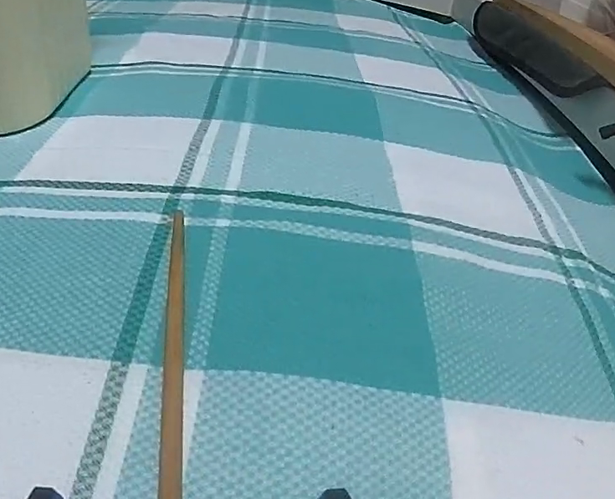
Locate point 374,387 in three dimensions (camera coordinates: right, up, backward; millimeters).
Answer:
(21, -40, -149)

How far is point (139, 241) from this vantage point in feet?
0.605

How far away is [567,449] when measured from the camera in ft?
0.471

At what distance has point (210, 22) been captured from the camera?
459mm

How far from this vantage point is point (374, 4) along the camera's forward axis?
62.8 centimetres

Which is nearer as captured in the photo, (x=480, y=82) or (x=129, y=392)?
(x=129, y=392)

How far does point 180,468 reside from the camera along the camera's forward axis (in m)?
0.118

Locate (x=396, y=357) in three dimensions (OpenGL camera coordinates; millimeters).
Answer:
(29, -33, -160)

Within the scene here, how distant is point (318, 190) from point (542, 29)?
345mm

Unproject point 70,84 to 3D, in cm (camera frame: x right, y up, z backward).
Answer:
(-14.1, 11.1, -29.0)

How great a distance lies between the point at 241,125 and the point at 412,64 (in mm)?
222

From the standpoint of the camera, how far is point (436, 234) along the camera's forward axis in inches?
8.66

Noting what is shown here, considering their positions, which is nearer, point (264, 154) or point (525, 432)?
point (525, 432)

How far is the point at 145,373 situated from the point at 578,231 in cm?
23.5

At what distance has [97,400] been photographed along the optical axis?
0.422 ft

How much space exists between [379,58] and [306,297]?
1.045 feet

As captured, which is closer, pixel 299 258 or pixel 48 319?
pixel 48 319

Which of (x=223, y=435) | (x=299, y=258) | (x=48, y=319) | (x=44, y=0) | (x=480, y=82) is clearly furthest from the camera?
(x=480, y=82)

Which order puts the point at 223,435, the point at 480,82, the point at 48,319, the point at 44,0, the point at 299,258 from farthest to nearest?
1. the point at 480,82
2. the point at 44,0
3. the point at 299,258
4. the point at 48,319
5. the point at 223,435

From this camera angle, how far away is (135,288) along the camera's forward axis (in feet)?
0.542

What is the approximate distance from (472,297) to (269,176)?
0.104 metres

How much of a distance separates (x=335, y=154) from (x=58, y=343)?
16.9 cm

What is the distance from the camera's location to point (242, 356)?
0.491ft
